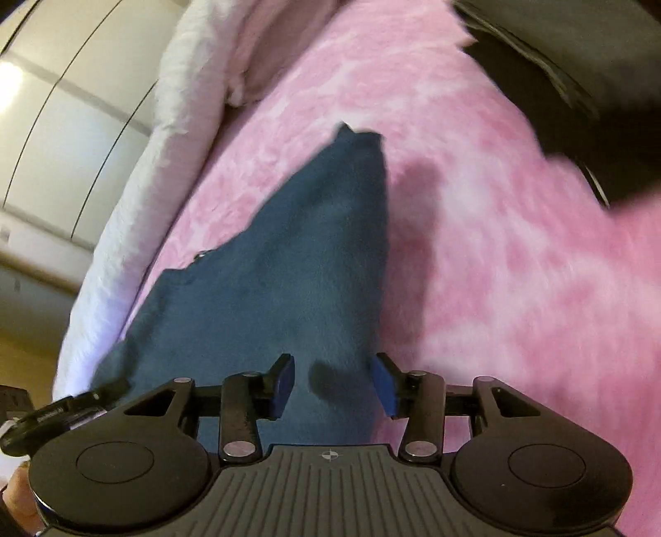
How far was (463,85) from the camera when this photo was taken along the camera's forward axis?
0.21 m

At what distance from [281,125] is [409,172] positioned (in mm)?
234

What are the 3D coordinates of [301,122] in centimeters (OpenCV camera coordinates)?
(-3.0, -20.0, 33.8)

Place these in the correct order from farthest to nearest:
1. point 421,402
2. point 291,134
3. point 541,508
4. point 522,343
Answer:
point 291,134, point 522,343, point 421,402, point 541,508

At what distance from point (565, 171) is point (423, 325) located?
0.14m

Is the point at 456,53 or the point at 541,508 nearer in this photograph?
the point at 541,508

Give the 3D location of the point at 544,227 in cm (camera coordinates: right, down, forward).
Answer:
(12.4, -3.3, 14.1)

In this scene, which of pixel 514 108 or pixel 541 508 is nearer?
pixel 541 508

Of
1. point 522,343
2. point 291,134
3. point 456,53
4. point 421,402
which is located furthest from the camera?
point 291,134

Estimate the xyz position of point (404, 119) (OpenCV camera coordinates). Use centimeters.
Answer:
(6.9, -14.7, 23.5)

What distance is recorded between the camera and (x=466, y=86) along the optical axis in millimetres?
204

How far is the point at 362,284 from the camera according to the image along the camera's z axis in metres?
0.15

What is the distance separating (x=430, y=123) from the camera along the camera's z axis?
21.7cm

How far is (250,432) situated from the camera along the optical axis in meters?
0.07

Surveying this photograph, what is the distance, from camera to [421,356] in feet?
0.55

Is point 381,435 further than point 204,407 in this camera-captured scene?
Yes

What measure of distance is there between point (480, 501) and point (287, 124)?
413 mm

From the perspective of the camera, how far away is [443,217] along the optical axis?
0.613ft

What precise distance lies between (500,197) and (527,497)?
0.572 ft

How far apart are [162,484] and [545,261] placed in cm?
18.4

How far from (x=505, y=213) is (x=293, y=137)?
265 millimetres

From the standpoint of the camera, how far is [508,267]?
0.15m

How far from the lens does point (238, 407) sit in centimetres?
7.6
